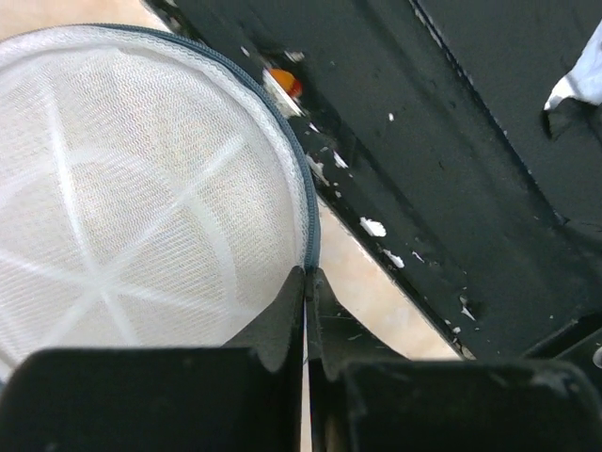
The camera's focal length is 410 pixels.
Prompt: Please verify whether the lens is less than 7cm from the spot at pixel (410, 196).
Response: No.

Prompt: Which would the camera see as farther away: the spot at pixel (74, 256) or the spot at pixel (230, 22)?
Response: The more distant is the spot at pixel (74, 256).

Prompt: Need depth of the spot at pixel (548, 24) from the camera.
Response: 13.1cm or so.

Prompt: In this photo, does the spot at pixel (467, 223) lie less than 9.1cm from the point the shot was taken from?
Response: No.

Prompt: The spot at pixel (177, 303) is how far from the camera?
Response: It's about 15.8cm away.

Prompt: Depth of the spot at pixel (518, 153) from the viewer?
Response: I'd estimate 14.6cm.

